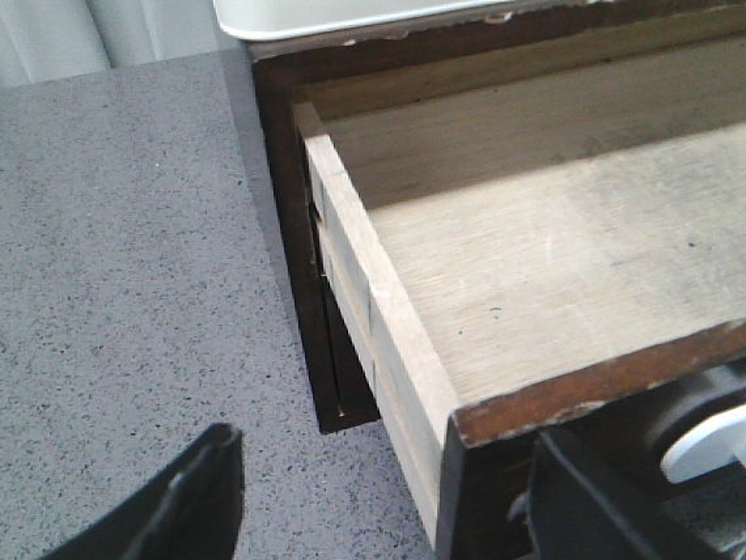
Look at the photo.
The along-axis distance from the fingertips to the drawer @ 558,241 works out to sixteen centimetres.
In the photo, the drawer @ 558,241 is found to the right of the gripper.
